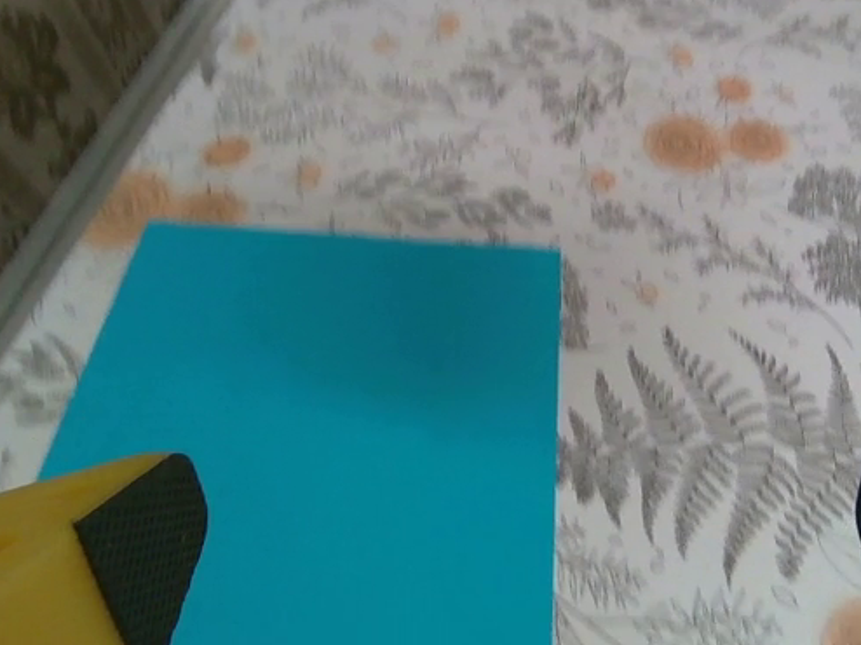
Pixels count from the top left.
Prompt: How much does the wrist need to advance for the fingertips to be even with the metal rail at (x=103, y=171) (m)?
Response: Around 0.263 meters.

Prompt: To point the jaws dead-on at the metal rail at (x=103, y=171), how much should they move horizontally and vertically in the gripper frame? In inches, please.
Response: 8.7 inches to the left / 2.1 inches down.

